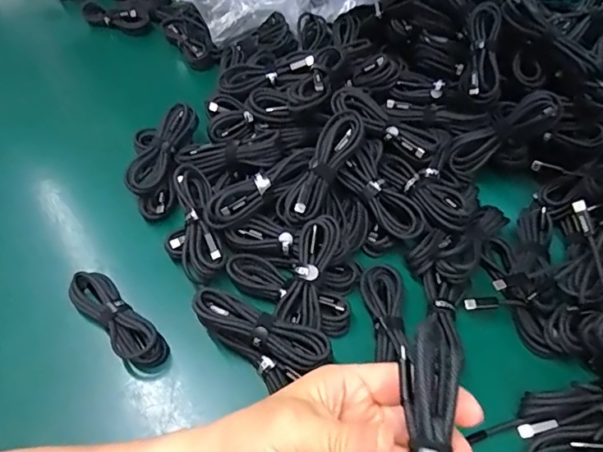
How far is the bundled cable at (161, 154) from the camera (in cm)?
48.3
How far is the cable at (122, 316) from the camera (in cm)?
40.1
